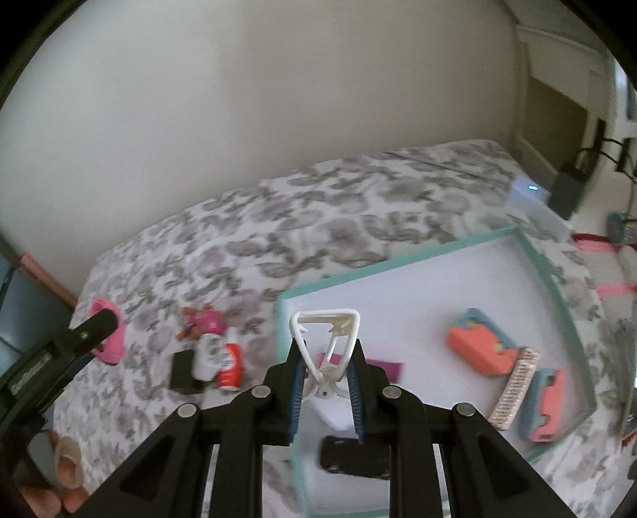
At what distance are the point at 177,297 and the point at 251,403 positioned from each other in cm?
34.4

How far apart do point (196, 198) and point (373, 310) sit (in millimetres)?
497

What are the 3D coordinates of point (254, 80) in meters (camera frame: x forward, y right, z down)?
(0.312, -0.121, -0.354)

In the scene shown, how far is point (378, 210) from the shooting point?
0.317m

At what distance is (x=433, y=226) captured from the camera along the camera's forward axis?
0.276 meters

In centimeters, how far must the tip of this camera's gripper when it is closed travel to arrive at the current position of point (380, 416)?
6.3

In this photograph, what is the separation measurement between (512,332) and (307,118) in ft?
1.499

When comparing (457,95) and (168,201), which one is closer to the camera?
(457,95)

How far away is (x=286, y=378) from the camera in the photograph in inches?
3.38

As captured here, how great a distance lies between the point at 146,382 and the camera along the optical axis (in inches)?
10.95

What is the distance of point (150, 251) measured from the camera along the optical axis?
46.2 centimetres

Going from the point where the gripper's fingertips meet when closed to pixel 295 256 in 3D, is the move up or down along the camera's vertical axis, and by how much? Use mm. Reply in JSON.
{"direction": "up", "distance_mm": 68}

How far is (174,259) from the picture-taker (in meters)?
0.408

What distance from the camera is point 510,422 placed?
0.443 ft

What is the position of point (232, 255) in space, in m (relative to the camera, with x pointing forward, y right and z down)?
(0.344, -0.134, -0.038)

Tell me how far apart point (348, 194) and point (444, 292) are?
0.673 feet

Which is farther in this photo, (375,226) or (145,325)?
(145,325)

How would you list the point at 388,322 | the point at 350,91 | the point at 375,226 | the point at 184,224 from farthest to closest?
the point at 184,224
the point at 350,91
the point at 375,226
the point at 388,322

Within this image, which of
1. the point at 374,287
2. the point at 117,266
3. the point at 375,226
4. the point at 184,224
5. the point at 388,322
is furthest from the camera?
the point at 117,266

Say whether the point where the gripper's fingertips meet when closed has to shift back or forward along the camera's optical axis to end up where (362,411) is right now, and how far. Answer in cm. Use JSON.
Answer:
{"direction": "back", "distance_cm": 5.9}

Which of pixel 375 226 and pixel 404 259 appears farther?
pixel 375 226

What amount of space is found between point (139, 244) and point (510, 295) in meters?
0.754

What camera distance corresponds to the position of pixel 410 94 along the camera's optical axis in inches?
13.00

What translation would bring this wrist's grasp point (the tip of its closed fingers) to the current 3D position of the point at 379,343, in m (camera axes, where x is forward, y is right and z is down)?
(0.095, 0.053, 0.023)

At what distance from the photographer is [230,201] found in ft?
1.456

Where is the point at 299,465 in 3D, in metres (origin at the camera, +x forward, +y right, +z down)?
(0.162, -0.019, 0.153)

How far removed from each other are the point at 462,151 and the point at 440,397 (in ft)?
1.310
